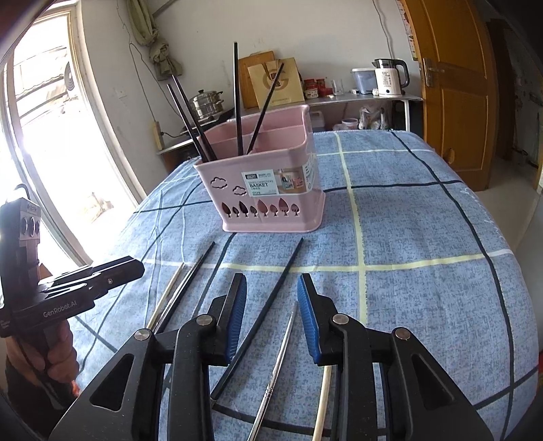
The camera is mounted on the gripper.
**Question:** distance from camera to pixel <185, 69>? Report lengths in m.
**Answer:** 1.304 m

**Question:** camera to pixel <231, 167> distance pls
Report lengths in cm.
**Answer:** 23.1 cm

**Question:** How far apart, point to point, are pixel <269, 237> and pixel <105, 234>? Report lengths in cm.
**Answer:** 299.3 cm

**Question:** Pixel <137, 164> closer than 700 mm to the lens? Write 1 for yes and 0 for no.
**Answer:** 0

